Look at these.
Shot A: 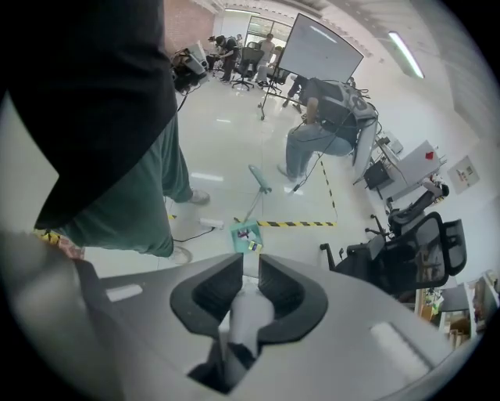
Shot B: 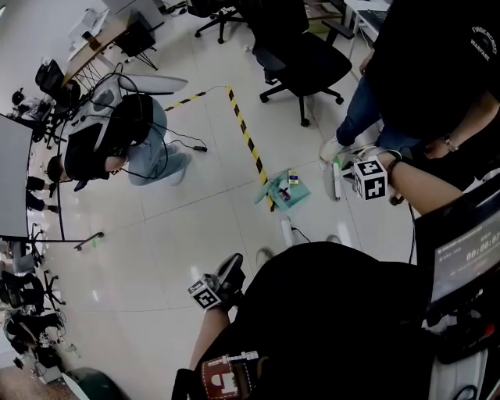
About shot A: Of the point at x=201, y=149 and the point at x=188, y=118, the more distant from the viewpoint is the point at x=188, y=118.
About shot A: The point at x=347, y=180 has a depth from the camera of 5.6 feet.
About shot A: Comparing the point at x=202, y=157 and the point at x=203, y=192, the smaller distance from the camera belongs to the point at x=203, y=192.
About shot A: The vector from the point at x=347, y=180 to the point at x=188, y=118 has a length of 9.0 feet.
